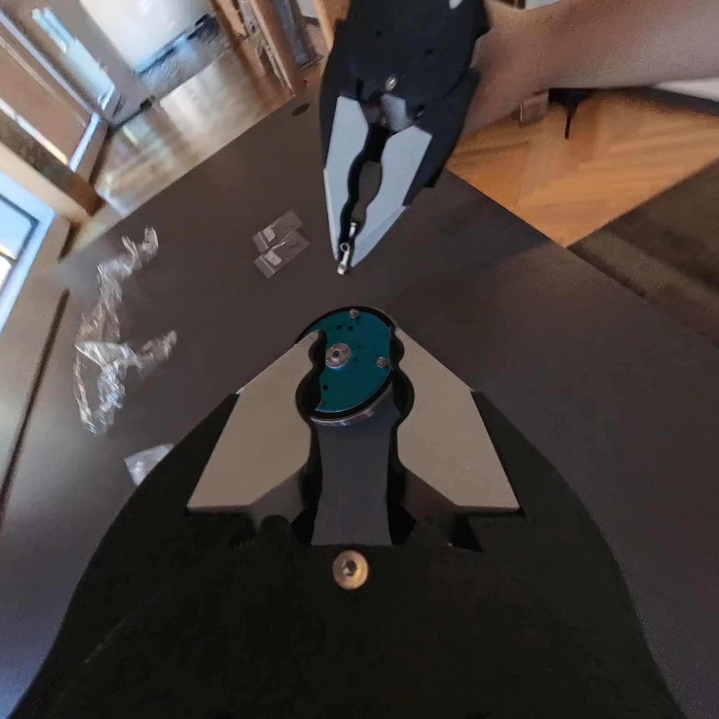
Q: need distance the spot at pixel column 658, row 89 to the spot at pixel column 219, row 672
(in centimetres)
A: approx. 294.3 centimetres
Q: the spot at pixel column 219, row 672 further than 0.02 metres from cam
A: yep
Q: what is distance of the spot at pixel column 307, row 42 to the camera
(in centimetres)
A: approx. 407.4 centimetres
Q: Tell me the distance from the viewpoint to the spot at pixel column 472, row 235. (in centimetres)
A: approx. 26.0 centimetres
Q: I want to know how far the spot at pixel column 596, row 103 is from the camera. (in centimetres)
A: approx. 197.6 centimetres
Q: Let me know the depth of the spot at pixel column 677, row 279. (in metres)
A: approx. 1.278 metres
